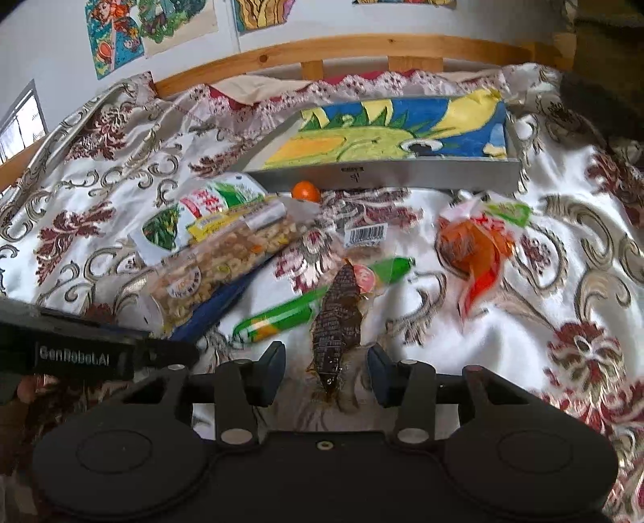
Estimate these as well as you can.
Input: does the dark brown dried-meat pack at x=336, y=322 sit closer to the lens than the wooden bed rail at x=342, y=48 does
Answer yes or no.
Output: yes
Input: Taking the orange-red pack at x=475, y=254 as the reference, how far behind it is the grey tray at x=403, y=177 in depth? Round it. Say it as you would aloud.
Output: ten centimetres
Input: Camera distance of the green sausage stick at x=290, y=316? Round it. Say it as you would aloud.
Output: twenty centimetres
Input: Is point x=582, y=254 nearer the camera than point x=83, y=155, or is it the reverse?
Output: point x=582, y=254
